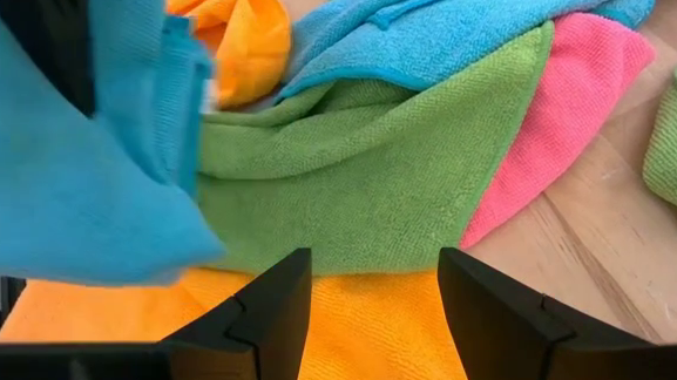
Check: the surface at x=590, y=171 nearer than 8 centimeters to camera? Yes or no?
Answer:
no
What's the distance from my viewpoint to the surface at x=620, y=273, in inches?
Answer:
7.2 inches
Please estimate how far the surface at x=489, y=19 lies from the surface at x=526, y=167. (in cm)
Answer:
7.9 centimeters
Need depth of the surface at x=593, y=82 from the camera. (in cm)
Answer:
19.1 centimeters
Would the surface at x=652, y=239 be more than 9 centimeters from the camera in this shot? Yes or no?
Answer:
yes
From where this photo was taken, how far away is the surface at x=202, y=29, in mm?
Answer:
291 millimeters
